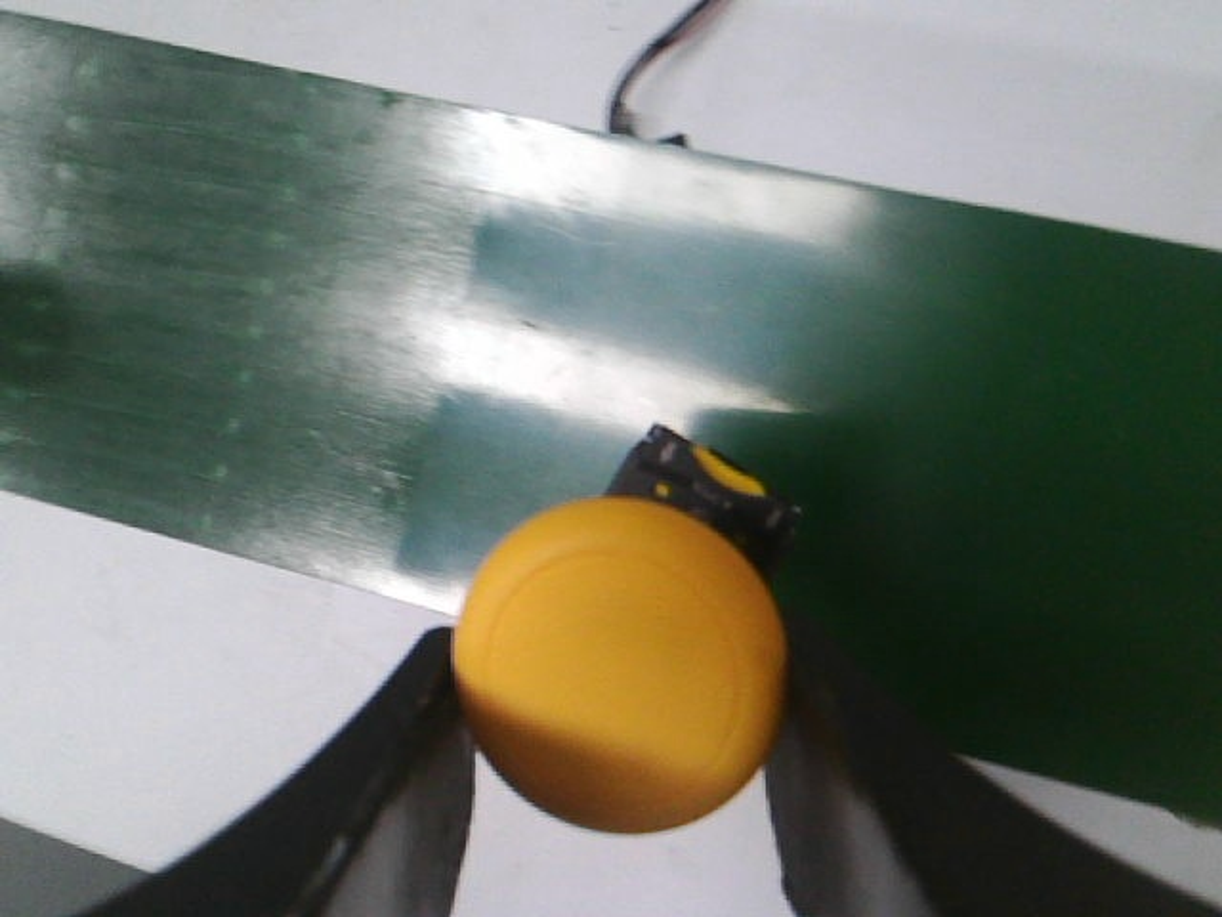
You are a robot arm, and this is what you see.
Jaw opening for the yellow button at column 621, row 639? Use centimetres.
Around 3.5 cm across.
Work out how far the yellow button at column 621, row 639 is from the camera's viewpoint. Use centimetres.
The yellow button at column 621, row 639 sits about 9.9 cm away.
